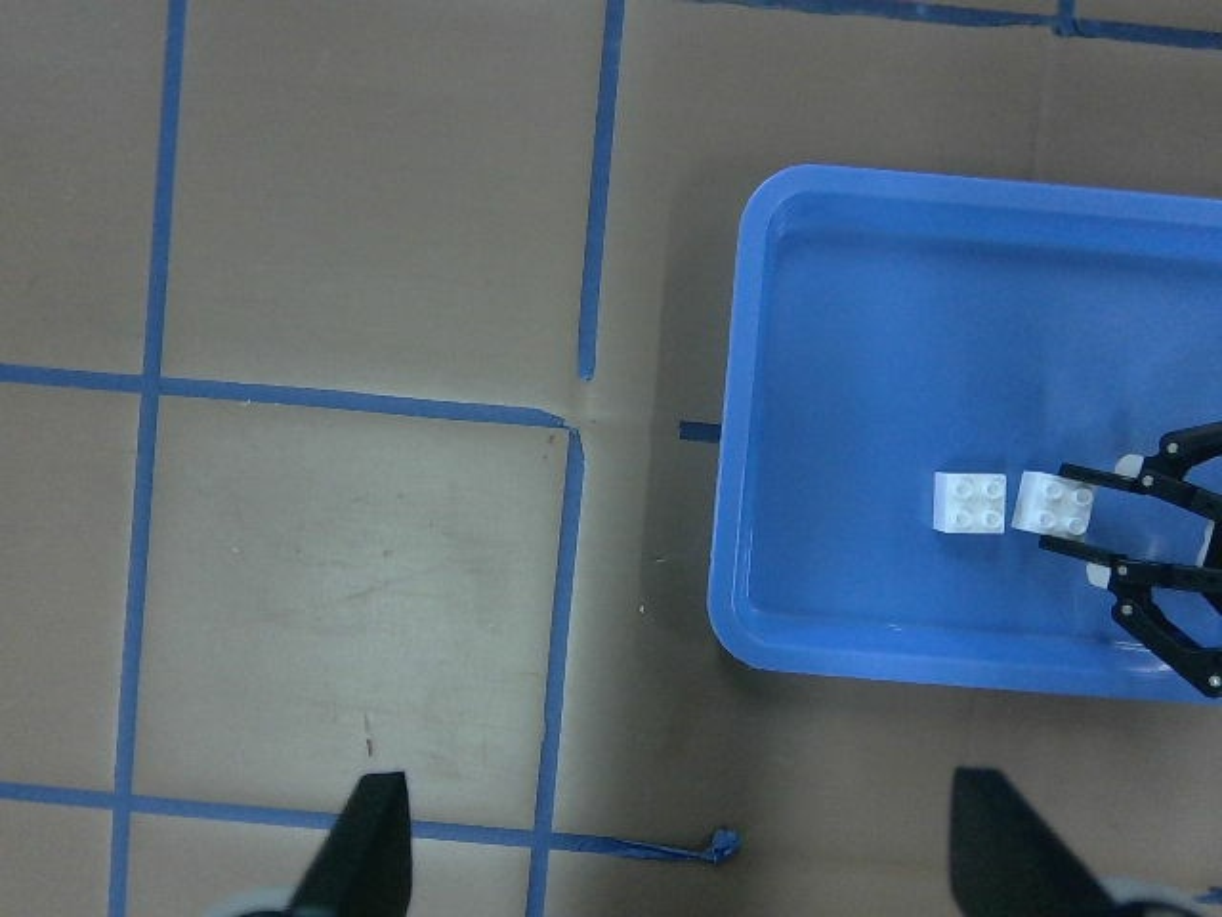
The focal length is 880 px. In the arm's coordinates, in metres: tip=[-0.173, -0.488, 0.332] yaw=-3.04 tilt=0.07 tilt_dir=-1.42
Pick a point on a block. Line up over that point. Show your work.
Block: pixel (969, 501)
Going straight down, the gripper lands at: (641, 540)
Gap right in the image ~ 0.176 m
Gap up in the image ~ 0.022 m
Image right, in the arm's axes = (cos(yaw), sin(yaw)) = (cos(-3.04), sin(-3.04)) = (-0.995, -0.101)
Image up, in the arm's axes = (-sin(yaw), cos(yaw)) = (0.101, -0.995)
Move = gap right * image right + gap up * image up = 0.176 * (-0.995, -0.101) + 0.022 * (0.101, -0.995) = (-0.173, -0.040) m
New position = tip + move = (-0.173, -0.488) + (-0.173, -0.040) = (-0.346, -0.528) m
Distance to move = sqrt((-0.173)**2 + (-0.040)**2) = 0.178 m
Lined up before moving (within 0.02 m)? 0.178 >= 0.02, so no
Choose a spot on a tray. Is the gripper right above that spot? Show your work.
Tray: pixel (936, 323)
Going straight down, the gripper lands at: (641, 540)
Gap right in the image ~ 0.165 m
Gap up in the image ~ 0.120 m
Image right, in the arm's axes = (cos(yaw), sin(yaw)) = (cos(-3.04), sin(-3.04)) = (-0.995, -0.101)
Image up, in the arm's axes = (-sin(yaw), cos(yaw)) = (0.101, -0.995)
Move = gap right * image right + gap up * image up = 0.165 * (-0.995, -0.101) + 0.120 * (0.101, -0.995) = (-0.152, -0.136) m
New position = tip + move = (-0.173, -0.488) + (-0.152, -0.136) = (-0.325, -0.624) m
Distance to move = sqrt((-0.152)**2 + (-0.136)**2) = 0.204 m
Lined up (within 0.02 m)? 0.204 >= 0.02, so no
